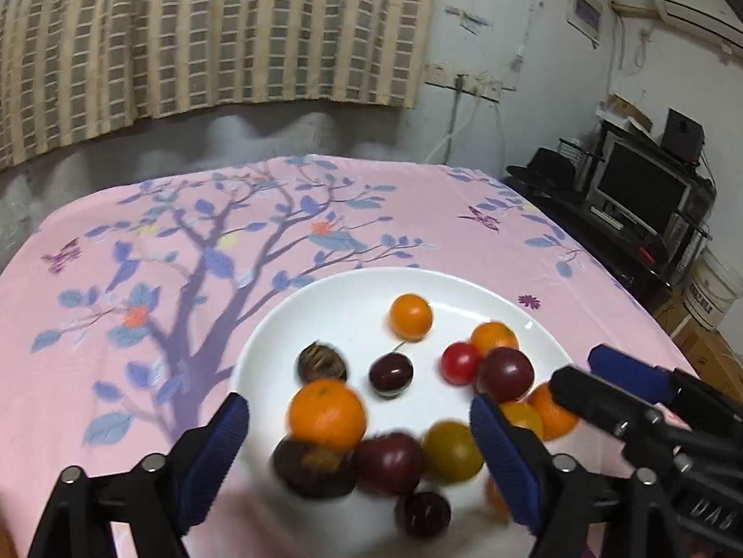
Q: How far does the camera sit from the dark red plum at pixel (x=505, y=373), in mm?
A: Roughly 192 millimeters.
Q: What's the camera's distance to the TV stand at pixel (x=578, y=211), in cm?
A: Roughly 87.1 centimeters.
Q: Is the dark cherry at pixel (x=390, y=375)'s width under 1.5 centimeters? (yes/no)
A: No.
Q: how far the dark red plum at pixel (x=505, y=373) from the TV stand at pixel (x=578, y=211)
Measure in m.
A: Roughly 1.018 meters.
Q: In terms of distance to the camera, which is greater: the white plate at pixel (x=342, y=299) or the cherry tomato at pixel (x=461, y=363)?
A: The white plate.
